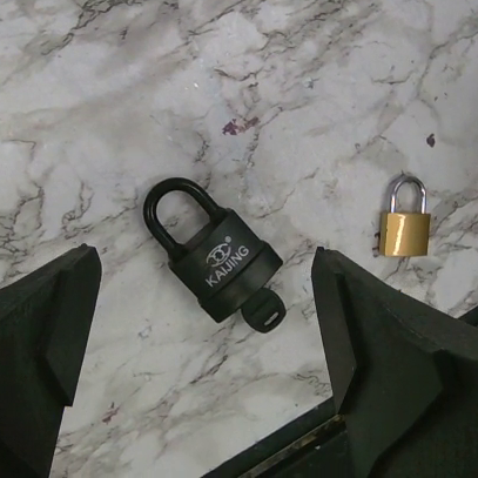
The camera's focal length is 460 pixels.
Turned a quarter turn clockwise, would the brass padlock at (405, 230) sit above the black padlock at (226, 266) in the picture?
No
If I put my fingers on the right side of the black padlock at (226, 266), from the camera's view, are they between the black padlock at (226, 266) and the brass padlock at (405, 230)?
Yes
